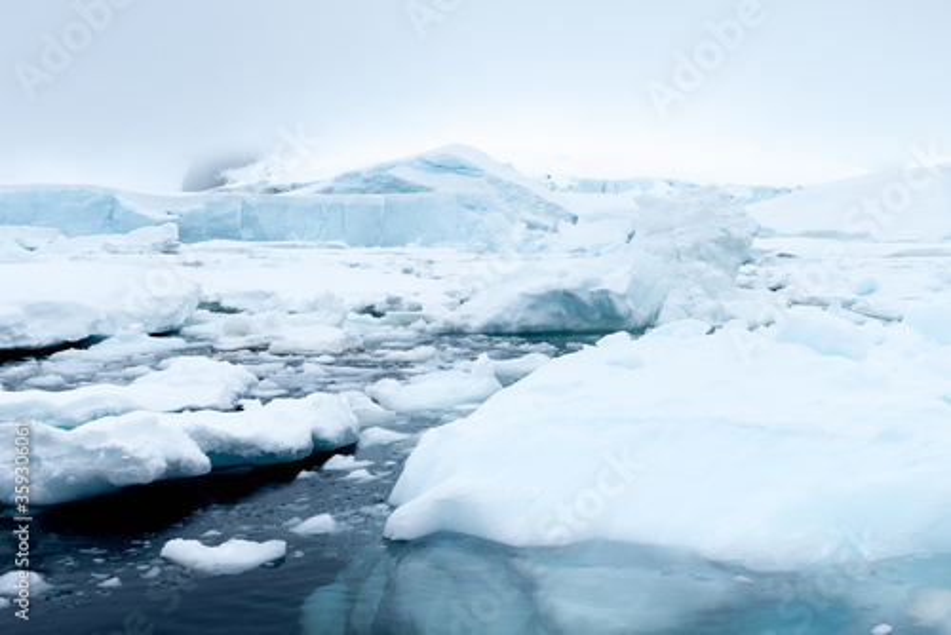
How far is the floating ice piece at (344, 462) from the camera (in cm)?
488.3
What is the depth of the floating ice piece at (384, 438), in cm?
551.2
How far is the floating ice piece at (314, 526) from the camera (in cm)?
389.3
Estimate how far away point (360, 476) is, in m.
4.648
